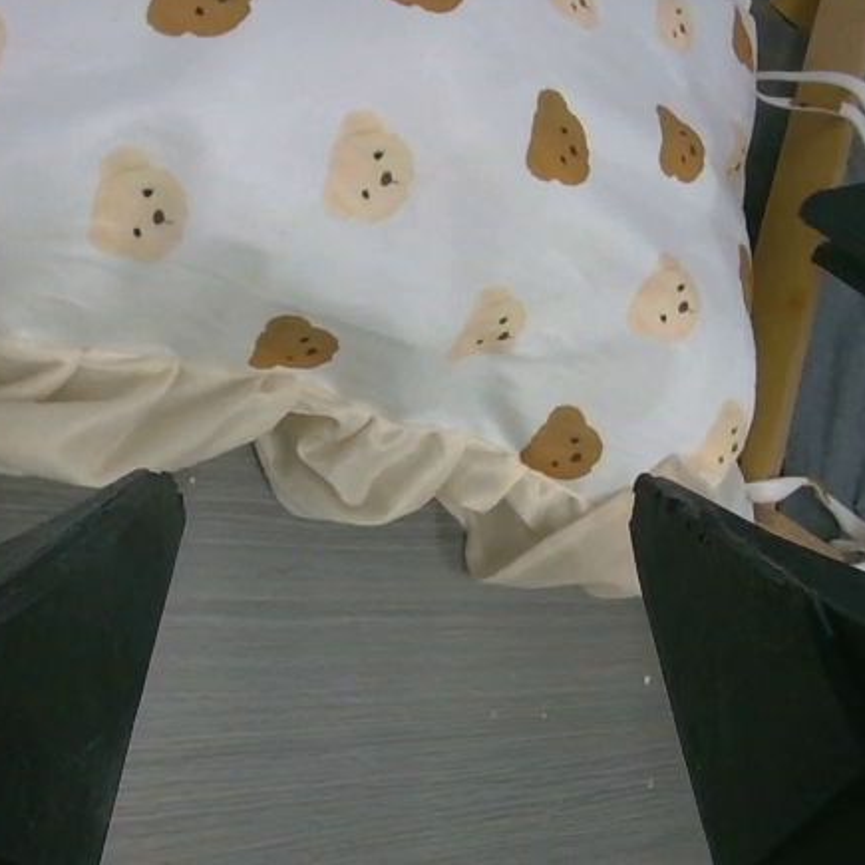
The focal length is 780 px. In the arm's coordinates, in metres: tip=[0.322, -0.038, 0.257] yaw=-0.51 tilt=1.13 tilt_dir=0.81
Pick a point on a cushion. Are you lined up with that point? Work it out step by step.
Cushion: pixel (364, 193)
Going straight down, the gripper lands at: (162, 518)
Error right in the picture ≈ 0.039 m
Error up in the picture ≈ 0.112 m
Picture right, in the arm's axes = (cos(yaw), sin(yaw)) = (cos(-0.51), sin(-0.51)) = (0.873, -0.488)
Picture up, in the arm's axes = (-sin(yaw), cos(yaw)) = (0.488, 0.873)
Move = error right × picture right + error up × picture up = 0.039 × (0.873, -0.488) + 0.112 × (0.488, 0.873) = (0.089, 0.079) m
Goal = tip + move = (0.322, -0.038) + (0.089, 0.079) = (0.411, 0.041) m
Length of the move = √(0.089² + 0.079²) = 0.119 m
Lined up (within 0.02 m)? 0.119 ≥ 0.02, so no
